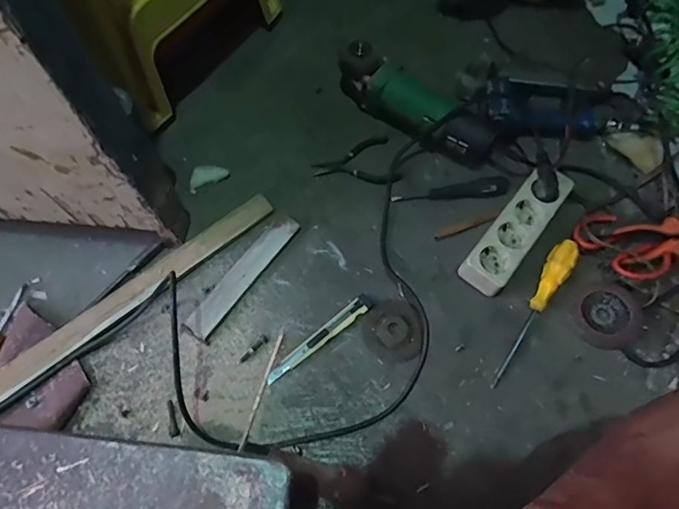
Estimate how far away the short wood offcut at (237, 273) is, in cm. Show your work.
Edge pixels: (290, 217), (193, 334)
True size across the view ~ 19.3 cm
Size in pixels = sqrt((290 - 193)**2 + (334 - 217)**2) = 152 px
Focal length ~ 490 px
Distance from the camera = focal length * true size / size in pixels = 490 * 19.3 / 152 = 62.2 cm
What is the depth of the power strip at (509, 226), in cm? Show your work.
Edge pixels: (561, 172), (473, 287)
True size across the view ~ 19.1 cm
Size in pixels = sqrt((561 - 473)**2 + (287 - 172)**2) = 145 px
Distance from the camera = focal length * true size / size in pixels = 490 * 19.1 / 145 = 64.5 cm
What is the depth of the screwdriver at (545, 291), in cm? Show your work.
Edge pixels: (568, 239), (494, 387)
True size across the view ~ 20.7 cm
Size in pixels = sqrt((568 - 494)**2 + (387 - 239)**2) = 165 px
Distance from the camera = focal length * true size / size in pixels = 490 * 20.7 / 165 = 61.5 cm
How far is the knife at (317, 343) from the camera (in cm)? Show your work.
Edge pixels: (266, 381), (368, 298)
True size across the view ~ 15.9 cm
Size in pixels = sqrt((368 - 266)**2 + (381 - 298)**2) = 132 px
Distance from the camera = focal length * true size / size in pixels = 490 * 15.9 / 132 = 59.0 cm
